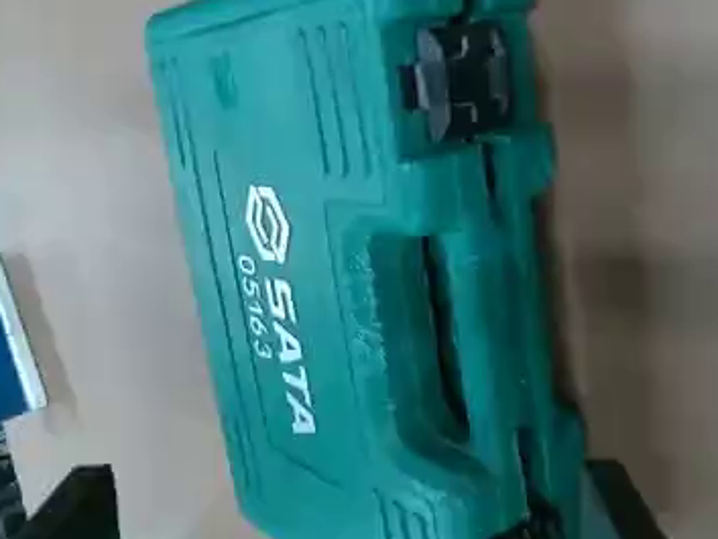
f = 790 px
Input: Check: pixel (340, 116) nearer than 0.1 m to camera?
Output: No.
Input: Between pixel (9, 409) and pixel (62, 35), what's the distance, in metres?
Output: Best guess: 0.635 m.
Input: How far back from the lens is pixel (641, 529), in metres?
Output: 0.116 m from the camera.
